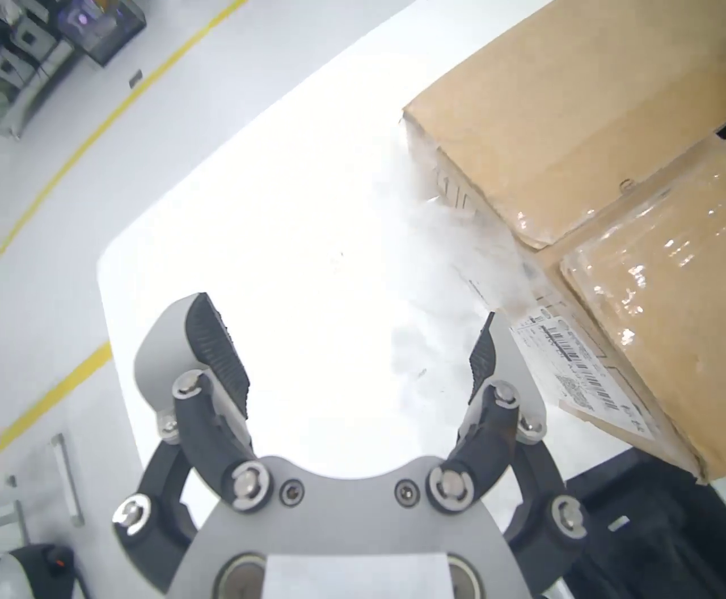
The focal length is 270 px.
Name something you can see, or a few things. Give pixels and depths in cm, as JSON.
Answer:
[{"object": "white label", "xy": [584, 368], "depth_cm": 15.4}]

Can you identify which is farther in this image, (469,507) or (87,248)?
(87,248)

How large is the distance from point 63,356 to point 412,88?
2.08 m

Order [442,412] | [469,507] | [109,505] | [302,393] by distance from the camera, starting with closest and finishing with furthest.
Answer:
[469,507] → [442,412] → [302,393] → [109,505]

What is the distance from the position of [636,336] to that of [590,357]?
0.111 ft

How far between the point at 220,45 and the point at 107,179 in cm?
100.8

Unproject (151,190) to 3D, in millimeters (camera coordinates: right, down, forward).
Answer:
(-1059, -585, 1368)

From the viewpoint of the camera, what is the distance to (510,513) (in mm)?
249

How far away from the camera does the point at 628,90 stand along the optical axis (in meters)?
0.12

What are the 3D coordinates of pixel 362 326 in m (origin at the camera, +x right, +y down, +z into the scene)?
(0.011, 0.028, 0.318)

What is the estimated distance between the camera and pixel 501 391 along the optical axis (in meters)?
0.08

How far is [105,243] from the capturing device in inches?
55.58

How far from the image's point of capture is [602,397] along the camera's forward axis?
156 millimetres

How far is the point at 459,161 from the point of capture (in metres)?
0.15

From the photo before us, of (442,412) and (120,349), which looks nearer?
(442,412)

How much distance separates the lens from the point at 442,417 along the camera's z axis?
27.9 centimetres

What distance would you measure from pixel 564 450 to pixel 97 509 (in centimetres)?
191.1

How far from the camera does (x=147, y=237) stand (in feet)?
1.47
